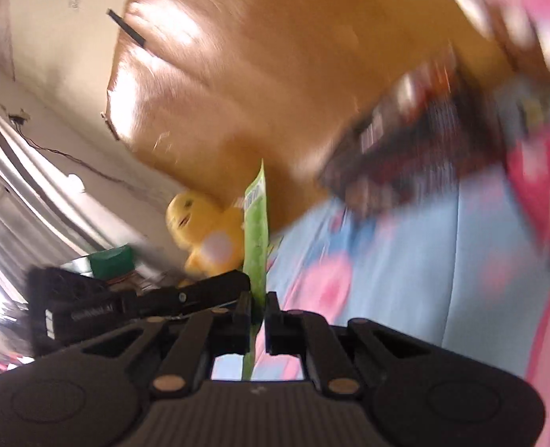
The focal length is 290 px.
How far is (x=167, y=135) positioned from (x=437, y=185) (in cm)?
59.9

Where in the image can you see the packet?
[257,228]

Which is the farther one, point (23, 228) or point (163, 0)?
point (23, 228)

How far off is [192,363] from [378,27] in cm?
42.3

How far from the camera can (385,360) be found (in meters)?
0.062

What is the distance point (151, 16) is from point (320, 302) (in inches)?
21.47

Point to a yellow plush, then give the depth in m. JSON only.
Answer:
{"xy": [205, 240], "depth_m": 0.623}

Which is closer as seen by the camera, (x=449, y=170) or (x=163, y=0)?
(x=449, y=170)

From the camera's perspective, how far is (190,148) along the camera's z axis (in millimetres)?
660

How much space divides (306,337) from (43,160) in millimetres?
1030

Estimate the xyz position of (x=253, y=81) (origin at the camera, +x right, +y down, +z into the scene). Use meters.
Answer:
(-0.034, -0.244, 0.464)

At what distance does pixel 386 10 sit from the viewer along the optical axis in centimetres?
29.2

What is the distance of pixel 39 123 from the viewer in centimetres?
71.0

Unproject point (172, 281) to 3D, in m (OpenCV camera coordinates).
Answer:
(-0.312, 0.176, 0.852)

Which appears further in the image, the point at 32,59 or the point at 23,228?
the point at 23,228

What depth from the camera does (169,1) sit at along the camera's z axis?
371 mm

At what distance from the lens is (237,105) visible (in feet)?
1.700

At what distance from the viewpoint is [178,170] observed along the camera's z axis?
74.4 centimetres

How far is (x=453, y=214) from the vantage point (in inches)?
8.88
